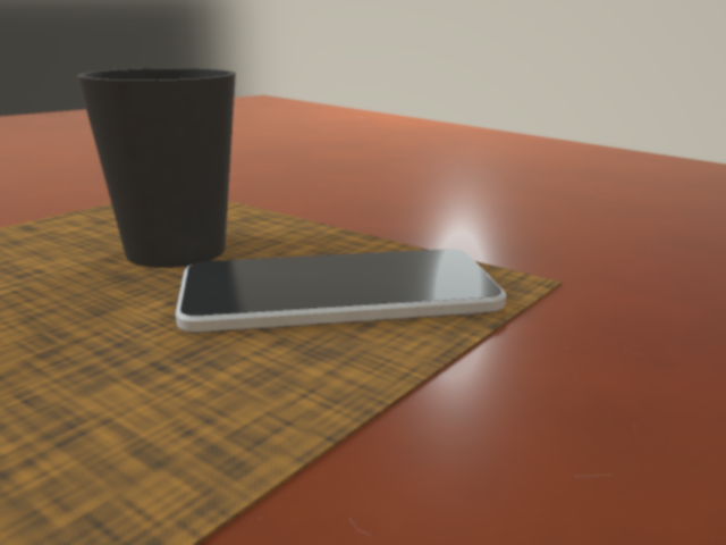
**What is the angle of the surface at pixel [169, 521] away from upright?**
around 90°

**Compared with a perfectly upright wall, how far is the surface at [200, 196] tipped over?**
around 7°

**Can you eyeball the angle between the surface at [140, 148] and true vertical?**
around 7°

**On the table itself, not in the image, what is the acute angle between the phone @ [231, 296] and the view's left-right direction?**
around 10°

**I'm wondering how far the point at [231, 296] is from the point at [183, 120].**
around 10 cm

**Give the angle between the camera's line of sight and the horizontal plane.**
around 21°

